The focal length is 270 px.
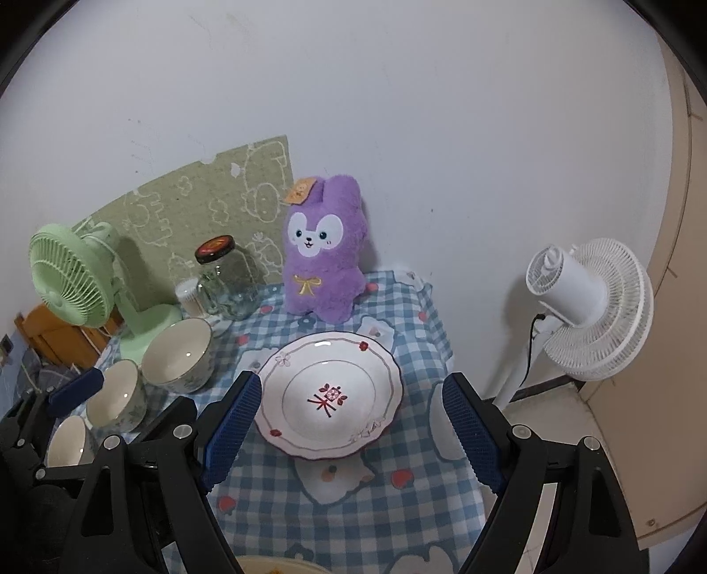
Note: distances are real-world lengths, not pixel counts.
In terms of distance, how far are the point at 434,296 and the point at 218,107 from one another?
1.842ft

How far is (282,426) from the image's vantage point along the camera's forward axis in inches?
11.03

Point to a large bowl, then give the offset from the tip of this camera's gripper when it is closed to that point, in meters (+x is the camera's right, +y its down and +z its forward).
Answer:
(180, 354), offset (-0.268, 0.043, 0.232)

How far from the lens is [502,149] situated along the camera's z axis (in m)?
0.379

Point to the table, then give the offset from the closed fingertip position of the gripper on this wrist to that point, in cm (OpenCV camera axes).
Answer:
[425,462], offset (7.6, 12.9, 11.2)

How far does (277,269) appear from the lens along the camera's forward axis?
1.691ft

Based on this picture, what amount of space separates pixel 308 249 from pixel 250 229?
15.5 cm

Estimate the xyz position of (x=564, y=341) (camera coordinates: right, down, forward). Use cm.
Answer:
(41.7, 7.4, 40.8)

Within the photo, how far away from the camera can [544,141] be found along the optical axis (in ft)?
1.176

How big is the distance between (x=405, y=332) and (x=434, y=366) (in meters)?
0.074

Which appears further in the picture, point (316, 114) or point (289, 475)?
point (316, 114)

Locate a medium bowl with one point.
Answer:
(115, 396)

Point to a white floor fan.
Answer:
[591,309]

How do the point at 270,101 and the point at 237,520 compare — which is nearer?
the point at 237,520

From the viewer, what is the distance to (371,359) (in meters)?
0.336

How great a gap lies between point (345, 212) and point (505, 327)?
55.0cm

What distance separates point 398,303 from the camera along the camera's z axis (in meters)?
0.439

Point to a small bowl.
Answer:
(65, 442)

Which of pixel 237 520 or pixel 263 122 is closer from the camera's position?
pixel 237 520

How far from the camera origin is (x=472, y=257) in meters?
0.520

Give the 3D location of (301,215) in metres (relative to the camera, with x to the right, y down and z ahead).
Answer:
(-0.074, -0.131, 0.385)

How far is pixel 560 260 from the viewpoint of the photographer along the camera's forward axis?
0.340m
